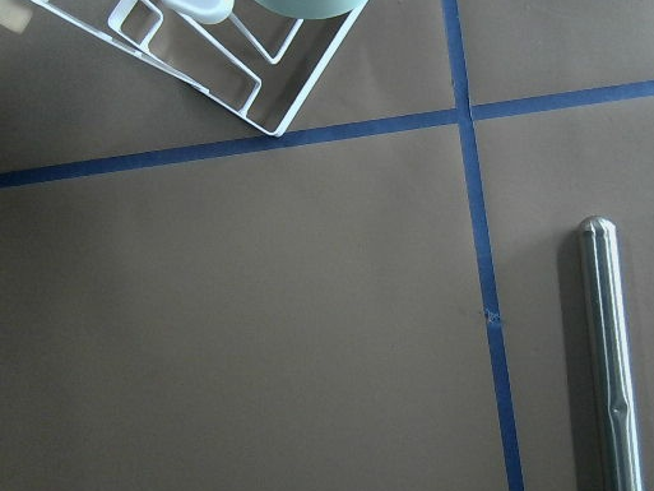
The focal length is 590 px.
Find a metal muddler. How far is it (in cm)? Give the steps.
Pixel: (625, 489)
Edge pixels: (593, 364), (629, 361)
Size in the image = sqrt((629 - 593)**2 + (364 - 361)**2) = 36 px
True size ~ 2.1 cm
Depth = focal length * true size / size in the image = 590 * 2.1 / 36 = 34.4 cm
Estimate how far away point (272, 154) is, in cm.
38.8
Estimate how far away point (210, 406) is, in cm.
39.0
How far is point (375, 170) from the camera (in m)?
0.387
